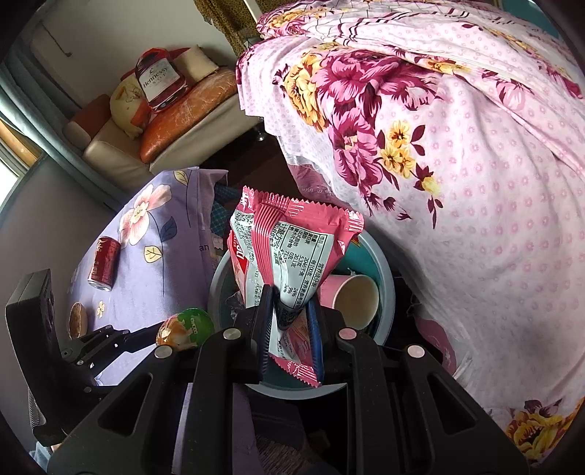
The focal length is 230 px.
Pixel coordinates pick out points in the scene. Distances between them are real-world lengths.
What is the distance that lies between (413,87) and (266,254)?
7.92 inches

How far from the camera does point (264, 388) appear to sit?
0.674 feet

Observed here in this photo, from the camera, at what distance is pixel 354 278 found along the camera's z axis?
25.3 cm

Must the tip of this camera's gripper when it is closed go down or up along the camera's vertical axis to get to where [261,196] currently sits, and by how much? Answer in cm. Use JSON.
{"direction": "up", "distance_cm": 5.8}

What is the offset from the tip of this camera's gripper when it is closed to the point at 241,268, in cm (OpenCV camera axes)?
(-3.1, -1.6, 1.1)

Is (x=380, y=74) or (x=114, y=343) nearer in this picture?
(x=114, y=343)

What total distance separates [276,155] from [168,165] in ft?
1.85

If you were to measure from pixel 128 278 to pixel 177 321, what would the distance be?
22.7 centimetres

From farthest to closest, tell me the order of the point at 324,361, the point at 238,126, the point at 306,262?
the point at 238,126 → the point at 306,262 → the point at 324,361

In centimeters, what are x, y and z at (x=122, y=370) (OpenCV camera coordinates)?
(-25.5, 20.7, 22.6)

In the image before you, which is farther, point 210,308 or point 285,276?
point 210,308

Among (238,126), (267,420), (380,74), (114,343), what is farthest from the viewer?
(238,126)

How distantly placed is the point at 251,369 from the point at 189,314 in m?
0.14

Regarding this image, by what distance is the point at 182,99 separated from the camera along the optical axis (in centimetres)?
97.0

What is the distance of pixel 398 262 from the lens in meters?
0.27

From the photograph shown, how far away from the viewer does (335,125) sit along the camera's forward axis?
0.24 meters

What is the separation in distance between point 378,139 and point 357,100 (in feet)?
0.17

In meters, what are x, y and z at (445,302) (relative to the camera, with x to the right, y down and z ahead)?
(0.177, 0.075, 0.200)

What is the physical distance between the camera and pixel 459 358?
0.22m

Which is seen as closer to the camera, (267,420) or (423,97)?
(423,97)

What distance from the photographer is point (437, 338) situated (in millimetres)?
320

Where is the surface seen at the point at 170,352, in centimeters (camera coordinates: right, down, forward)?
(-4.2, 4.1, 6.3)

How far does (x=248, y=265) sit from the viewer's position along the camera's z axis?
0.14 m

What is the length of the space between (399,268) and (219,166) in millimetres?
1161

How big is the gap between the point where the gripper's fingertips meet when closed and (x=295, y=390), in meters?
0.14

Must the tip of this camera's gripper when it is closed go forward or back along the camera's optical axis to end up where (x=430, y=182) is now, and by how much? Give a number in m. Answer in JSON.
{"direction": "forward", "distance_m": 0.022}

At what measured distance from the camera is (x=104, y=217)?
0.94 metres
